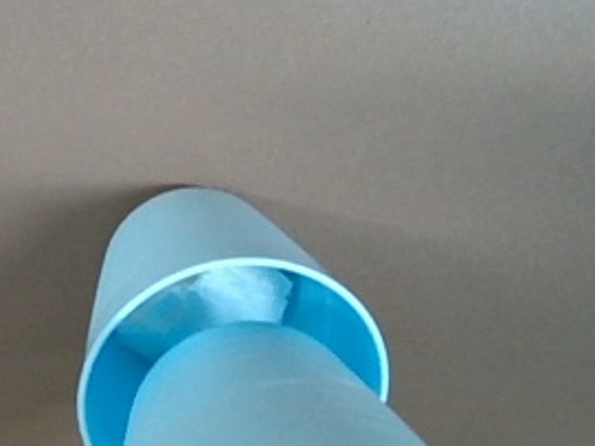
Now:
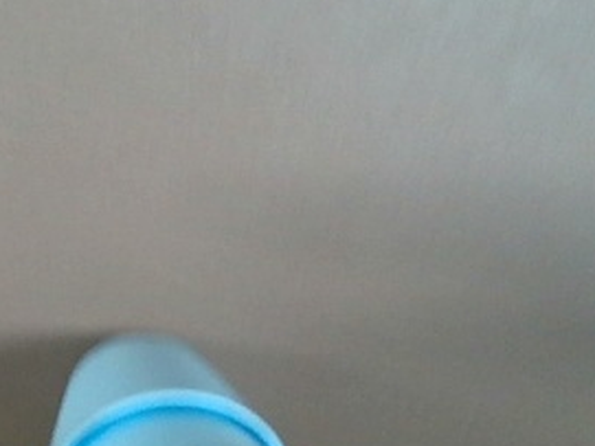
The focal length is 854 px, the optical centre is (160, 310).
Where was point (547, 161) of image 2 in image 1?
out of view
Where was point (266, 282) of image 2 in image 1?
[345, 128]
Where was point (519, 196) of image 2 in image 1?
out of view
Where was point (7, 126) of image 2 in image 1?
out of view
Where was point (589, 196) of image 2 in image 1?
out of view
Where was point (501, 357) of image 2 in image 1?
out of view
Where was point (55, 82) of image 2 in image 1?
out of view
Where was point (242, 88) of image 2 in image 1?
out of view
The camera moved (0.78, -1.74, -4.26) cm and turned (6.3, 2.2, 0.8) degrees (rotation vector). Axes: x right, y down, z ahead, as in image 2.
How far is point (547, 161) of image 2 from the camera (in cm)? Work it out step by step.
In image 1: out of view, so can't triangulate
Estimated depth ~ 31.5 cm
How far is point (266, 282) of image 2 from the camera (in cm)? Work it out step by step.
In image 1: (345, 128)
Lens distortion: small
Corrected for the turn = (345, 128) rotated by (-6.3, -2.2, -0.8) degrees = (306, 223)
Disparity in y = 223 - 282 = -59 px
Pixels from centre = 223 - 310 = -87 px
Depth = (focal length * move down - pixels from centre * move ahead) / disparity = (854 * (-1.74) - (-87) * (-4.26)) / (-59) = (-1485.96 - 370.62) / (-59) = -1856.58 / (-59) = 31.5 cm
